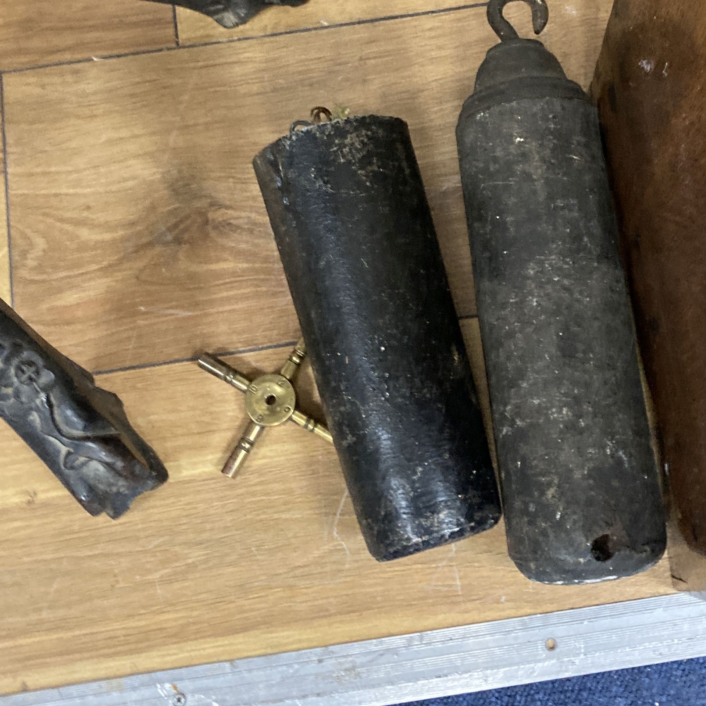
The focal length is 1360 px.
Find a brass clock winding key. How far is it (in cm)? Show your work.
Position in the image: (263, 403)
Edges: (260, 374), (268, 428)
Apparent size = √((268 - 260)² + (428 - 374)²) = 55 px
Real size ≈ 2.7 cm
Distance = focal length · real size / apparent size = 1360 · 2.7 / 55 = 66.8 cm
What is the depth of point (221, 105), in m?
0.71
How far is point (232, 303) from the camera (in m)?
0.69
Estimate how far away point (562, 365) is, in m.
0.58
